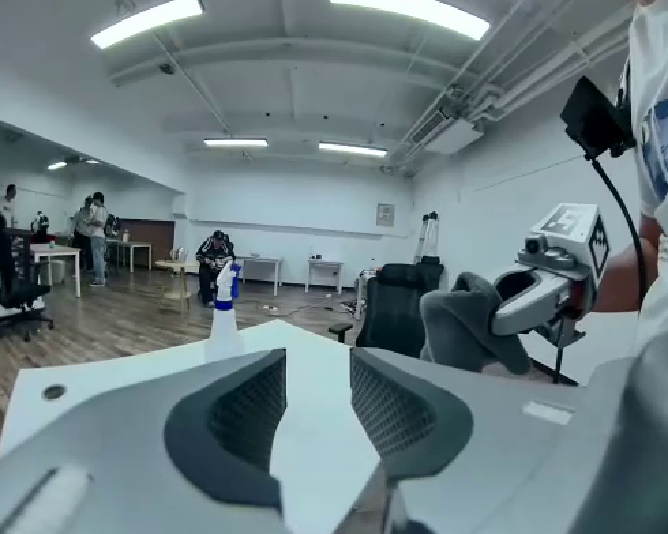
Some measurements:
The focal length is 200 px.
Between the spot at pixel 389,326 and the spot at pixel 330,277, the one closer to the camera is the spot at pixel 389,326.
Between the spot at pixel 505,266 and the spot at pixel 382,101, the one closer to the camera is the spot at pixel 505,266.
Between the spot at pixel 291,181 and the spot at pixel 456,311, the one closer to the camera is the spot at pixel 456,311.
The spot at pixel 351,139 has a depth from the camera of 3.50 meters.
